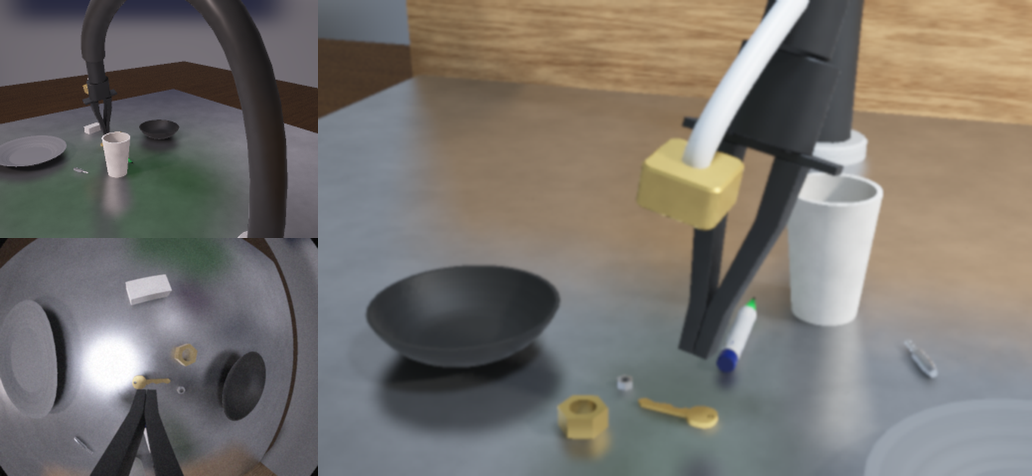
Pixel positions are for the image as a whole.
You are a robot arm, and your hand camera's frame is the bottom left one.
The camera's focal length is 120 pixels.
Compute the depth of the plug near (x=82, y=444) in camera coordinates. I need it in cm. 13.6 centimetres.
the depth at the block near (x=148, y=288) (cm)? 12.6 centimetres.
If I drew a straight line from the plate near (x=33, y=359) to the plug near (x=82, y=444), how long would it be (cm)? 16.2 centimetres.
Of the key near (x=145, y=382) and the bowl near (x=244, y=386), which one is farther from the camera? The bowl.
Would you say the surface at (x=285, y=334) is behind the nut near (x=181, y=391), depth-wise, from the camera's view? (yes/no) Yes.
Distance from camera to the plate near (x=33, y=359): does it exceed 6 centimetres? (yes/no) Yes.
